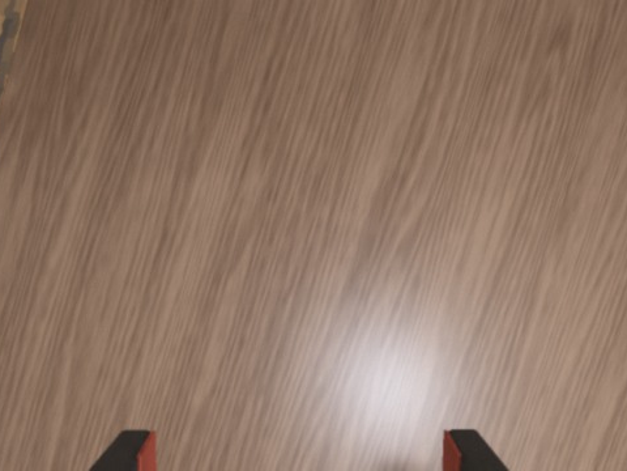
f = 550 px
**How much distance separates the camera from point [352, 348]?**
~0.370m

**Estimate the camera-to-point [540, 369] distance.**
~0.375m

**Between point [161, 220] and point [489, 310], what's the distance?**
~0.227m

